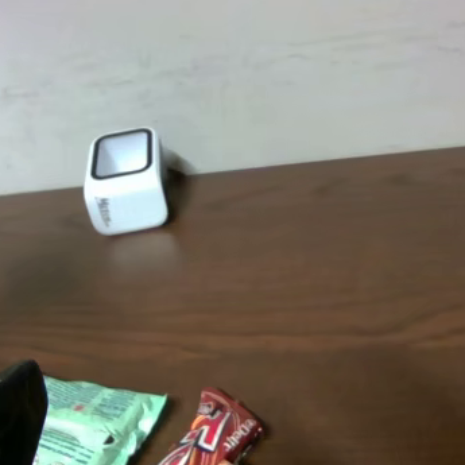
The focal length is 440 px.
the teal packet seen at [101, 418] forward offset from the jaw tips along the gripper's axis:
12.0 cm
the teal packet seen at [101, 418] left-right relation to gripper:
left
